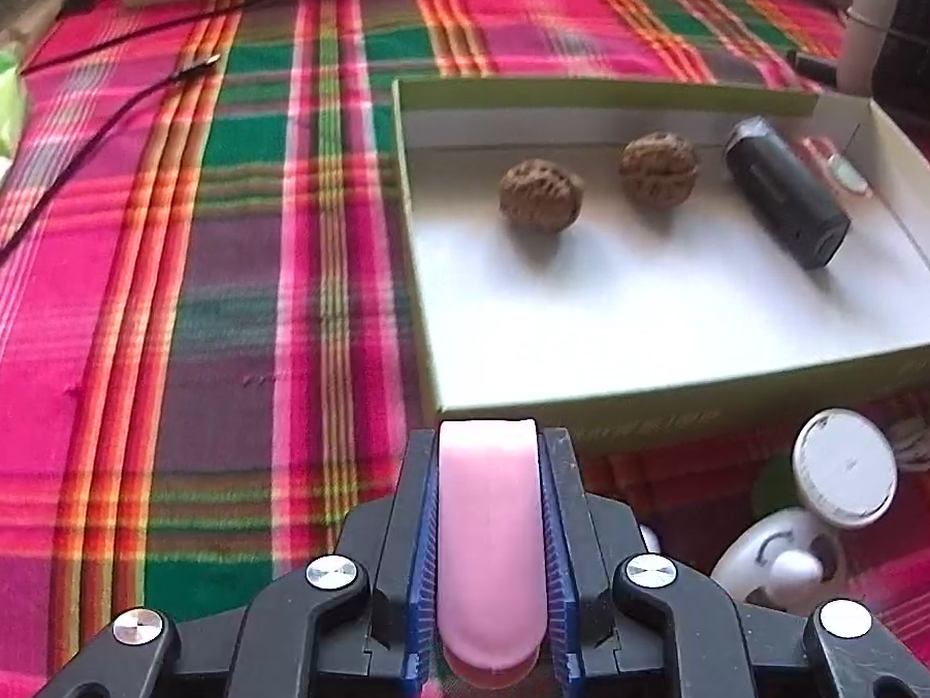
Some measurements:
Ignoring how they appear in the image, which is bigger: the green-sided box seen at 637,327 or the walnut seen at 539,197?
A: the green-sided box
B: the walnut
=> A: the green-sided box
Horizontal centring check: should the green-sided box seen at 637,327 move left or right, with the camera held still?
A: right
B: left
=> B: left
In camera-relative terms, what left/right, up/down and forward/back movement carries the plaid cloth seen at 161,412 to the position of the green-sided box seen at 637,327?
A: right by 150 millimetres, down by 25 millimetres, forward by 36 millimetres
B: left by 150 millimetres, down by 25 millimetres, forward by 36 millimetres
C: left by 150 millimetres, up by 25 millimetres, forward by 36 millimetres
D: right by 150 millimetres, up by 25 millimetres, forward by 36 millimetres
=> D: right by 150 millimetres, up by 25 millimetres, forward by 36 millimetres
